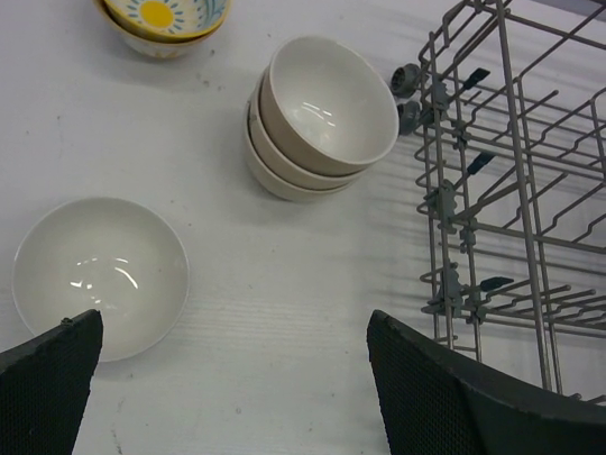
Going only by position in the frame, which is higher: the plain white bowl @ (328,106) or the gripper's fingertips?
the plain white bowl @ (328,106)
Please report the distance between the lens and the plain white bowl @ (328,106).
374 millimeters
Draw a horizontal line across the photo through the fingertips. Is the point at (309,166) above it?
yes
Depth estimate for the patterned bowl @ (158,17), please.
408 millimeters
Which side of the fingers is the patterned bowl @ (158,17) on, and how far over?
left: 79 millimeters
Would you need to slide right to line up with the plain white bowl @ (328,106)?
yes
